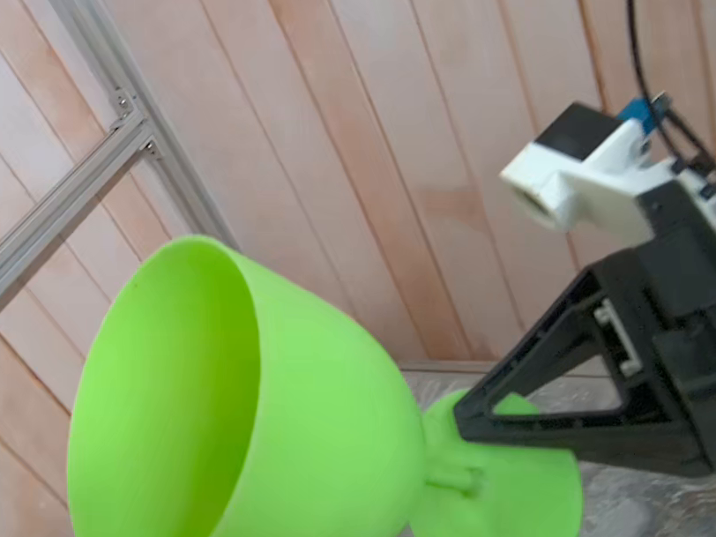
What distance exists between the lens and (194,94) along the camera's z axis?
0.633 metres

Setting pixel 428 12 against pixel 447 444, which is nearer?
pixel 447 444

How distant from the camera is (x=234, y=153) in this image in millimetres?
670

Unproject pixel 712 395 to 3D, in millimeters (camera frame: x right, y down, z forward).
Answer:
(98, 34, 203)

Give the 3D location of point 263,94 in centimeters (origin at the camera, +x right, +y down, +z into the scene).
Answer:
(-10.3, -17.0, 61.1)

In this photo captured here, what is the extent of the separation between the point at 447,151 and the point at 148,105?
331 millimetres

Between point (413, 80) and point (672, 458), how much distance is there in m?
0.394

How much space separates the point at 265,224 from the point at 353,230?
0.365 ft

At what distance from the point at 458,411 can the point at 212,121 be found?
0.481m

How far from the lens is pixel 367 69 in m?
0.567

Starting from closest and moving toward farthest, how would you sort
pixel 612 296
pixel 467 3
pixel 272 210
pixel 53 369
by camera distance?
1. pixel 612 296
2. pixel 467 3
3. pixel 53 369
4. pixel 272 210

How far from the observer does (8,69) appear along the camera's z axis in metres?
0.526

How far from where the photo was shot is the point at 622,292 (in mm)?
246

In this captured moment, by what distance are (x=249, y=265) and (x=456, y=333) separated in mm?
624

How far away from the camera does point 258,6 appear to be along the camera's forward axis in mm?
551

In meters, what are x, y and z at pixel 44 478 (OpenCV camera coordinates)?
(-0.318, 0.201, 0.551)

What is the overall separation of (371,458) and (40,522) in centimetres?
54.3

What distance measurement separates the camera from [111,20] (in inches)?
23.55

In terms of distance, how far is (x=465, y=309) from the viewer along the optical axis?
72.1cm

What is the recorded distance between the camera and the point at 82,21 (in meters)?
0.576

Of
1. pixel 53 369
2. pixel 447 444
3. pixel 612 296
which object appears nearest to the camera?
pixel 612 296

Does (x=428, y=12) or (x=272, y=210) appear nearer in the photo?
(x=428, y=12)

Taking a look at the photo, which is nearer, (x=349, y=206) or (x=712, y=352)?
(x=712, y=352)
